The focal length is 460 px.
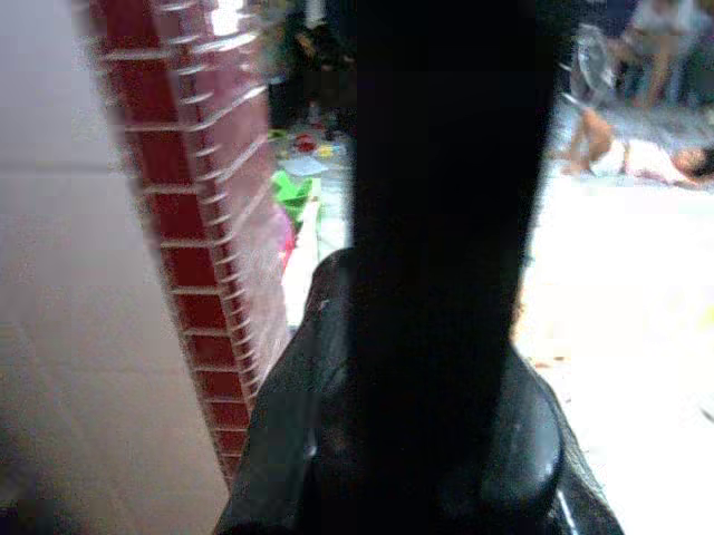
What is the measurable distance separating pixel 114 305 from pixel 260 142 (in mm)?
222

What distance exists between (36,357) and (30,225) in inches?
7.20

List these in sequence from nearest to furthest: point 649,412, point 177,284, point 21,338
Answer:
point 177,284 < point 21,338 < point 649,412

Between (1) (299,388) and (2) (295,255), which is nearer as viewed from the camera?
(1) (299,388)

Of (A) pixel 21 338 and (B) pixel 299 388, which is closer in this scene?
(B) pixel 299 388

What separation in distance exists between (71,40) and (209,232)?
0.528ft

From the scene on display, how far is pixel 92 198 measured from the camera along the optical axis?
38.3 centimetres

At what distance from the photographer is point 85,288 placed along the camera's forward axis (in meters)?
0.440

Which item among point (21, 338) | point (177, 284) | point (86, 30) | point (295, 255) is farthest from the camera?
point (295, 255)

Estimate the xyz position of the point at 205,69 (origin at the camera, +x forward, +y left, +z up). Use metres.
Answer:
(0.341, 0.116, 0.146)

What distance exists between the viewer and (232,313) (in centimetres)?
43.2

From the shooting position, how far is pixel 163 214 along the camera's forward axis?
37.8 centimetres

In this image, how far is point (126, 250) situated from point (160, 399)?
8.04 inches

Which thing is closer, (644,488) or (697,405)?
(644,488)

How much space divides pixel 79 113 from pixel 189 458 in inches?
17.18

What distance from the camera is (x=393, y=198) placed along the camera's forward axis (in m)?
0.051

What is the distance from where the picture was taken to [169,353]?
0.476 m

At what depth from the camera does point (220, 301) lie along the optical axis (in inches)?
16.63

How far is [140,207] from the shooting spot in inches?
14.95

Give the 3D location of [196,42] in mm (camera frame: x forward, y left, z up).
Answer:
(324, 117, 158)

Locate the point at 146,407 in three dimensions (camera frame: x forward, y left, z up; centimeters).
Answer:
(53.4, 25.1, -16.8)

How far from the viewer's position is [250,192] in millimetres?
457

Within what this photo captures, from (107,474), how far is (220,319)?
379mm
